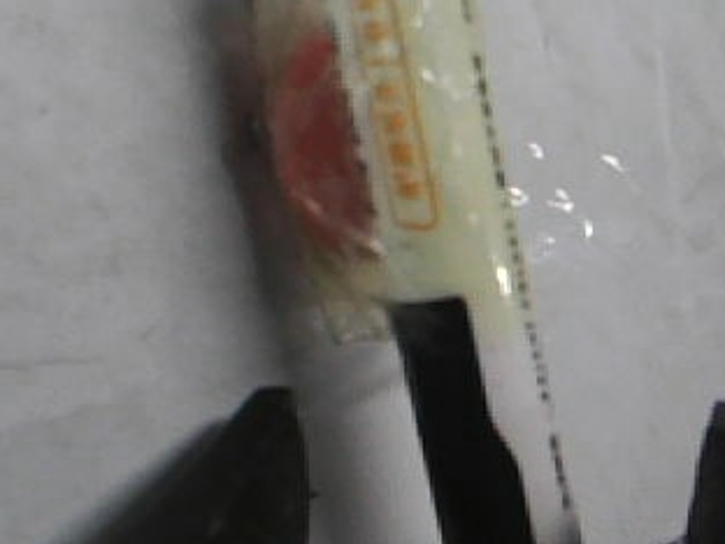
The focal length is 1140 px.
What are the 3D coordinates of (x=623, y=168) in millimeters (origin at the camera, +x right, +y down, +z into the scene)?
(39, -15, 168)

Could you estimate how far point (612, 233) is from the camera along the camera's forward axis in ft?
0.55

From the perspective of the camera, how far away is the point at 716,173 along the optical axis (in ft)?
0.60

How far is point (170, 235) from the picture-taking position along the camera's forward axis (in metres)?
0.12

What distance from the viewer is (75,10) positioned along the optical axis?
11.5 centimetres

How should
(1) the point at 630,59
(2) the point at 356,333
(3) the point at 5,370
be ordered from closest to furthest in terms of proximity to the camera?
(3) the point at 5,370 → (2) the point at 356,333 → (1) the point at 630,59

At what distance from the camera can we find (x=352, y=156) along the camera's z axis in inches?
4.71

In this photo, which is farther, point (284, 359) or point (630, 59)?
point (630, 59)

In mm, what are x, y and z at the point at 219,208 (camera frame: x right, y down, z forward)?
(-15, -7, 126)

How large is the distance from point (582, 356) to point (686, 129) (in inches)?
1.68

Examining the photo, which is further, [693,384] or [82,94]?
[693,384]

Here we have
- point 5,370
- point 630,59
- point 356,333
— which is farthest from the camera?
point 630,59

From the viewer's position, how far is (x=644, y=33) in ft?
0.56

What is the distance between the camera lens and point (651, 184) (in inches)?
6.77

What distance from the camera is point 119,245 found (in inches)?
4.71

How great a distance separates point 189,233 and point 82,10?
2.5 centimetres

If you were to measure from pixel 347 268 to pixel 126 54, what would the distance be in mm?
33

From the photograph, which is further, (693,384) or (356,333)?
(693,384)

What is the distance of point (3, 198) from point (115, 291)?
14 millimetres

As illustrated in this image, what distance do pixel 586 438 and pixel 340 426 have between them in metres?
0.04

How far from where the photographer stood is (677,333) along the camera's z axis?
177 mm

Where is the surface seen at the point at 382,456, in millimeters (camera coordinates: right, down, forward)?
(3, 22, 141)

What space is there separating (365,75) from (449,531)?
0.05 metres
